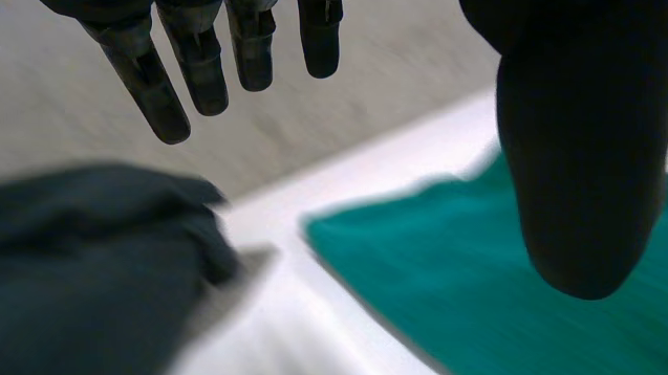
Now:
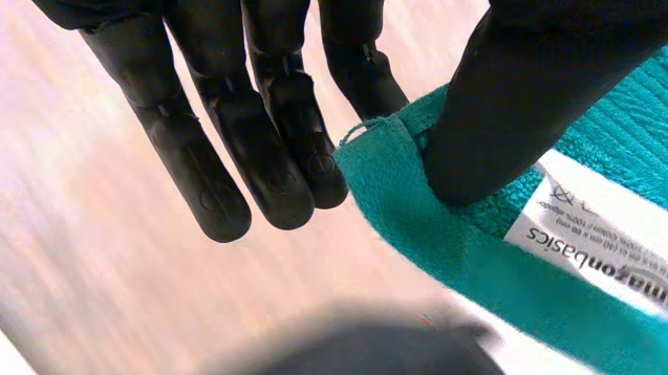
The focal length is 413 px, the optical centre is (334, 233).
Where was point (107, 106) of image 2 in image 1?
out of view
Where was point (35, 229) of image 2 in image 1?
out of view
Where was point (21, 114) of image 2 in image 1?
out of view
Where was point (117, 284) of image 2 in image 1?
out of view
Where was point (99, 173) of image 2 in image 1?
out of view
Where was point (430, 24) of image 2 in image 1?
out of view
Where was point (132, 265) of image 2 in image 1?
out of view
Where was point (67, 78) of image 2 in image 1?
out of view
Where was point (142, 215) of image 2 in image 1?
out of view
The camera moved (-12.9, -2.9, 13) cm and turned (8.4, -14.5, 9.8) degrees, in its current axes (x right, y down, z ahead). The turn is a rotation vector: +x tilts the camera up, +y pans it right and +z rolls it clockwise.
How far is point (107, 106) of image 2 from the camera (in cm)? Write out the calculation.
Same point in image 1: out of view, so can't triangulate
Depth ≈ 51.7 cm
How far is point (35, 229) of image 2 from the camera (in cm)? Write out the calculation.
Same point in image 1: out of view, so can't triangulate
Depth ≈ 51.0 cm
